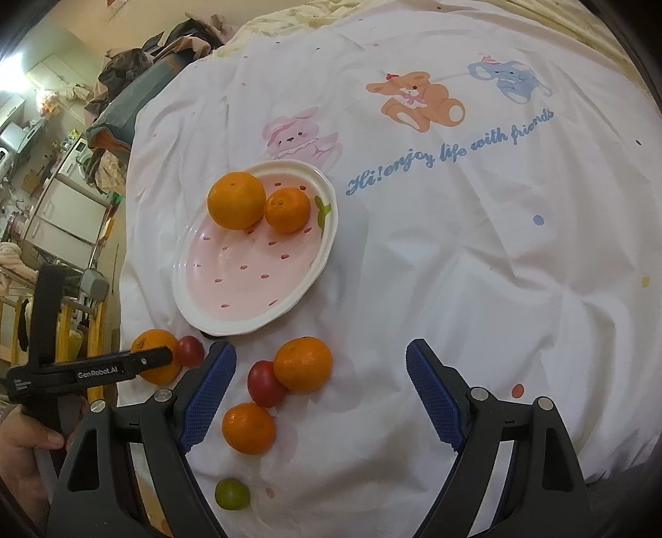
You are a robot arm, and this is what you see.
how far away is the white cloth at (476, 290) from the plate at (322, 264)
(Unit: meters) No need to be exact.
~0.12 meters
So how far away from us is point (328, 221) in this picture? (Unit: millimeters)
That's 215 millimeters.
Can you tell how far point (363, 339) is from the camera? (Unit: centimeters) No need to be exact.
Roughly 18 centimeters.
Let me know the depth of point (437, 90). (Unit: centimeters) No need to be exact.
About 23 centimeters.
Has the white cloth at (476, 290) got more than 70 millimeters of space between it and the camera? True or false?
true
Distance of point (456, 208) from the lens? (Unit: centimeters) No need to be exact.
19 centimeters or so.
